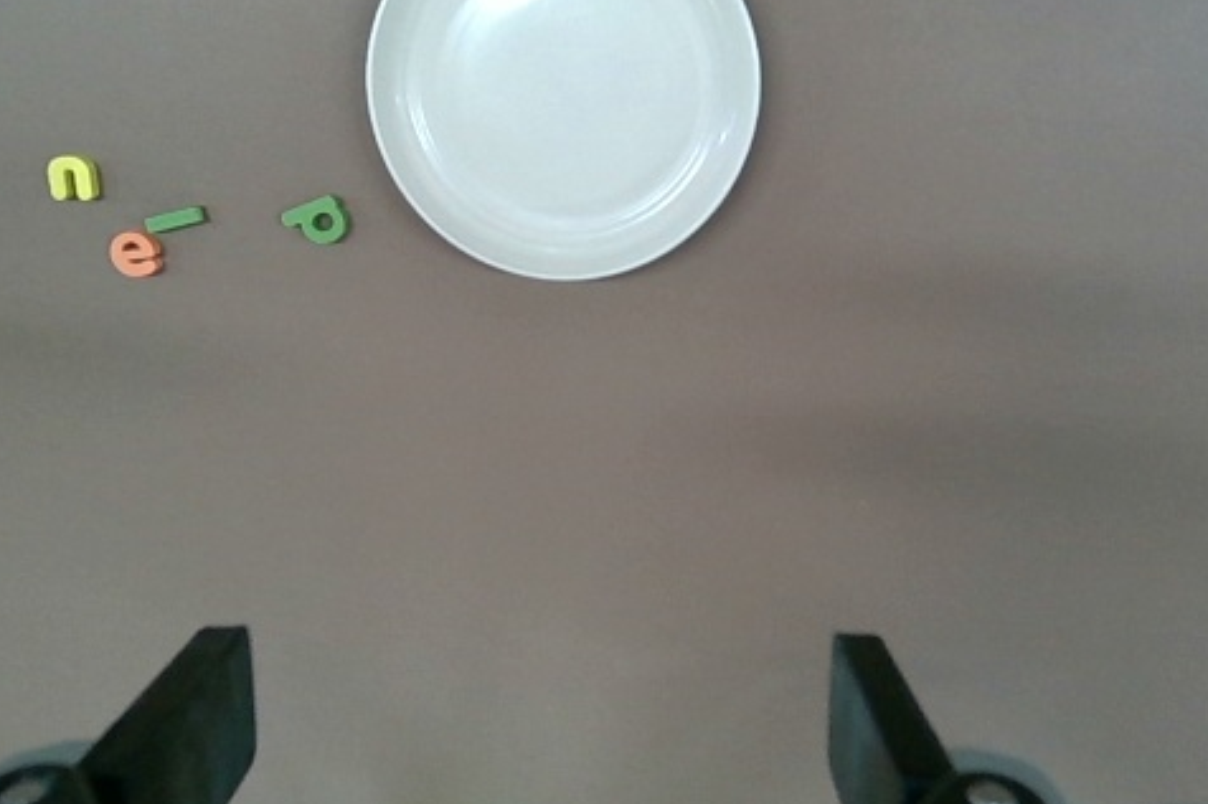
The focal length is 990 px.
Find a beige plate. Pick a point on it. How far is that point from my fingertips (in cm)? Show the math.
Where the fingertips would meet: at (550, 655), depth ≈ 16.4 cm
Beige plate: at (562, 79), depth ≈ 51.4 cm
Ahead = object depth - fingertip depth = 51.4 - 16.4 = 35.0 cm
Right of the fingertips ≈ -1.7 cm
Down from the fingertips ≈ -17.4 cm
Straight-line distance = sqrt(ahead^2 + right^2 + down^2) = sqrt(35.0^2 + (-1.7)^2 + (-17.4)^2) = 39.1 cm
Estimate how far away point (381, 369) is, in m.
0.56
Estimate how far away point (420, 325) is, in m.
0.56
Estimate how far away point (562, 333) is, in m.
0.56
